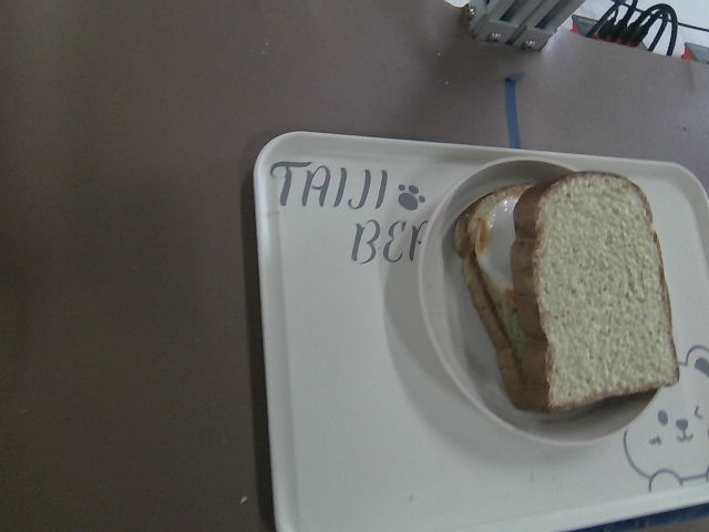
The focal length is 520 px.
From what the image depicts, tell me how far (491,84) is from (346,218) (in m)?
0.170

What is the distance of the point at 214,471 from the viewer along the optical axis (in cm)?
27.9

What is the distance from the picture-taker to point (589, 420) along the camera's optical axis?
34.4cm

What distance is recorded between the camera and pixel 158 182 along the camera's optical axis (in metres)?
0.305

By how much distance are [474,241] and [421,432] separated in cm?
12.5

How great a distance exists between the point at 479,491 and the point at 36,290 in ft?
0.922

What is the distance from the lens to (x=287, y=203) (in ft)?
1.069

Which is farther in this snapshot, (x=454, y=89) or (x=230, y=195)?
(x=454, y=89)

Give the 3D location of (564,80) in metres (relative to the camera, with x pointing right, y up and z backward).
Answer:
(0.174, 0.156, -0.427)

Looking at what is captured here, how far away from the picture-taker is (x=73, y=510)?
255 mm

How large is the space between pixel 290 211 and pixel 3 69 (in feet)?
0.594

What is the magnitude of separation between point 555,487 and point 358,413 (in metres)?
0.144

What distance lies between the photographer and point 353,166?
34.7 centimetres

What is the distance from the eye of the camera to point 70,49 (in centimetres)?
30.7

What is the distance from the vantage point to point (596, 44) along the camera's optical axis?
0.448 metres

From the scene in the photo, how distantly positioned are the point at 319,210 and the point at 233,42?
0.416 ft

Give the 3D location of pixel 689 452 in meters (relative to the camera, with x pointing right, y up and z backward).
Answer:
(0.247, -0.136, -0.378)

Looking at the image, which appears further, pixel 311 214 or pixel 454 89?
pixel 454 89

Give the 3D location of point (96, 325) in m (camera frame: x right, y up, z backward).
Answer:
(-0.139, -0.030, -0.278)

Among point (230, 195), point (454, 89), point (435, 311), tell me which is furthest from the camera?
point (454, 89)

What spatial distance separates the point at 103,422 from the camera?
0.269 metres

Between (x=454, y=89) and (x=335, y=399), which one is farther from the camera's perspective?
(x=454, y=89)

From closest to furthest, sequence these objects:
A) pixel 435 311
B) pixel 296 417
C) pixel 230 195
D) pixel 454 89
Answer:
pixel 296 417 → pixel 230 195 → pixel 435 311 → pixel 454 89
